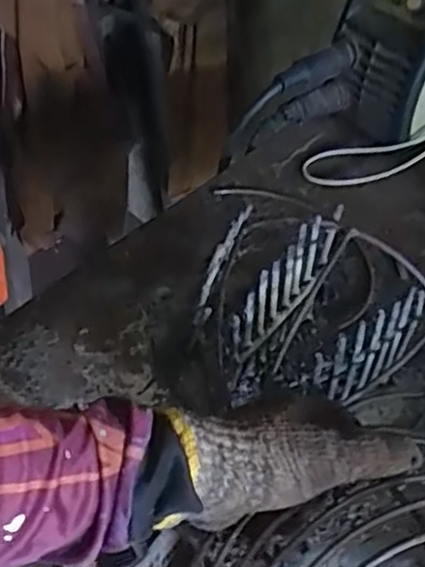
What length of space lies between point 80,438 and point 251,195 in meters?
0.484

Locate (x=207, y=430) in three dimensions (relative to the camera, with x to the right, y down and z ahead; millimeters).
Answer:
(-4, 86, 401)

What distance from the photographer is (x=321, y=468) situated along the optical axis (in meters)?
0.411

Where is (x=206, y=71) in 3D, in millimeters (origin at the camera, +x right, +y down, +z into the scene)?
(-15, -379, 1263)

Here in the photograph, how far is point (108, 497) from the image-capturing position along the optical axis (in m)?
0.362

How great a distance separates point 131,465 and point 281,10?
1.140m

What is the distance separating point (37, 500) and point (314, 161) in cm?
61.8

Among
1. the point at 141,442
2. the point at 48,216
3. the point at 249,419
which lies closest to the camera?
the point at 141,442

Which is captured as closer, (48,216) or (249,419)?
(249,419)

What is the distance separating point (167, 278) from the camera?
2.213 feet

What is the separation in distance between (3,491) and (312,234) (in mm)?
351

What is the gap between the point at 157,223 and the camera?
29.67 inches

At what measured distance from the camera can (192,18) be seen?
1174 mm

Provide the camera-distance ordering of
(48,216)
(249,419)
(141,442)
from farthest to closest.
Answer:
(48,216) > (249,419) > (141,442)

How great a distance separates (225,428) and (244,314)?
151 mm

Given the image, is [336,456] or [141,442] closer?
[141,442]

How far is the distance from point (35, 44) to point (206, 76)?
13.49 inches

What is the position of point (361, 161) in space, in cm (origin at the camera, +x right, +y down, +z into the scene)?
(17.8, -14.8, 87.4)

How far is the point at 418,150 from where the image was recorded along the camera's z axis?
85.5 centimetres

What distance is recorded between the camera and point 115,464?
0.363 m

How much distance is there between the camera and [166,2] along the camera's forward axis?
3.874ft

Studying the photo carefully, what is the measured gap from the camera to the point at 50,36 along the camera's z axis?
1041mm
